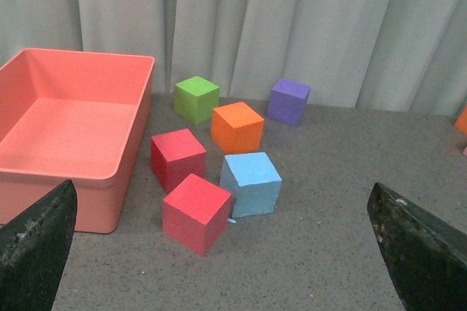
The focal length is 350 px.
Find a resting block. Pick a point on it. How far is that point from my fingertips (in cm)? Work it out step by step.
Where the fingertips would meet: at (217, 203), depth ≈ 10.2 cm
Resting block: at (179, 155), depth ≈ 47.1 cm
Ahead = object depth - fingertip depth = 47.1 - 10.2 = 36.9 cm
Right of the fingertips ≈ -1.9 cm
Down from the fingertips ≈ 1.2 cm
Total distance = √(ahead² + right² + down²) = √(36.9² + (-1.9)² + 1.2²) = 37.0 cm
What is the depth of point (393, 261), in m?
0.089
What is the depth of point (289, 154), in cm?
58.7
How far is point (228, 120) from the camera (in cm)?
54.8
